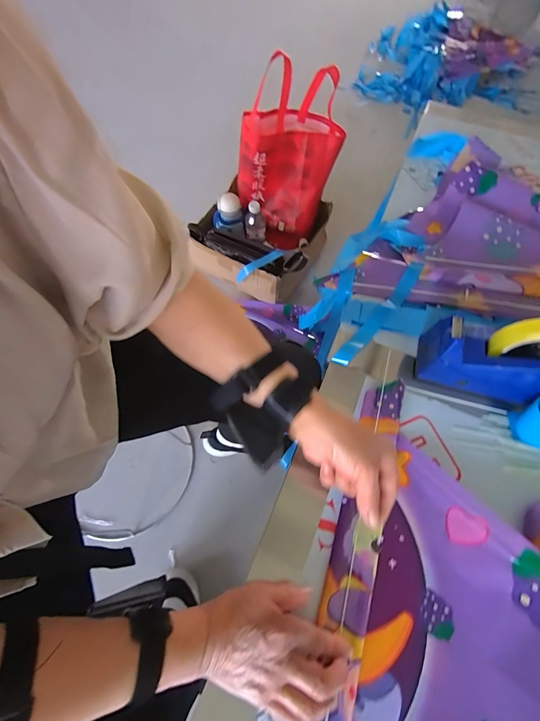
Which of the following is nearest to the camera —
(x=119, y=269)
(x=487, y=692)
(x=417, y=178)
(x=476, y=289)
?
(x=119, y=269)

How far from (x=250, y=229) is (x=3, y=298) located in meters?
0.931

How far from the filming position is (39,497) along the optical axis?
30.5cm

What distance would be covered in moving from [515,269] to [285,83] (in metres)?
0.702

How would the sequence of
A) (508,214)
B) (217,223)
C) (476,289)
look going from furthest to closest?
(217,223)
(508,214)
(476,289)

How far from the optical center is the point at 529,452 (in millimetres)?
412

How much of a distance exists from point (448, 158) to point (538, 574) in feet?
2.428

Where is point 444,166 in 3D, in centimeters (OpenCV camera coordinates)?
(36.8, -40.9, 67.0)

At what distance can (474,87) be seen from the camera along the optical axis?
5.761 ft

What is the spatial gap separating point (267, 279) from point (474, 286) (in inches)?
21.70

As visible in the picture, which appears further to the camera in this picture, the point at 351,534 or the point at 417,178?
the point at 417,178

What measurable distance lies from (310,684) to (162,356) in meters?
0.382

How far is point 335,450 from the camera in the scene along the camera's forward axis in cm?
29.0

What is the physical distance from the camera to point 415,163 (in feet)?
2.287

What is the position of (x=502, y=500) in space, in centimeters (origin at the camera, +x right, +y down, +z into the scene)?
(28.2, 16.9, 38.3)

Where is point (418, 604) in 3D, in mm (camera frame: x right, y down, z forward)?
(160, 263, 342)

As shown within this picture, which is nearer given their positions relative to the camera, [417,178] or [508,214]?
[508,214]

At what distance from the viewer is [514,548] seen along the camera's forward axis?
0.343 m

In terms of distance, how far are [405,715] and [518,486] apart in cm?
27.0

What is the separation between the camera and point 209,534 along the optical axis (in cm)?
79.4

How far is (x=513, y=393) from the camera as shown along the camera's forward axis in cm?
40.8

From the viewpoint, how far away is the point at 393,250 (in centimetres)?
56.2

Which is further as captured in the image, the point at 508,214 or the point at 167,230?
the point at 508,214
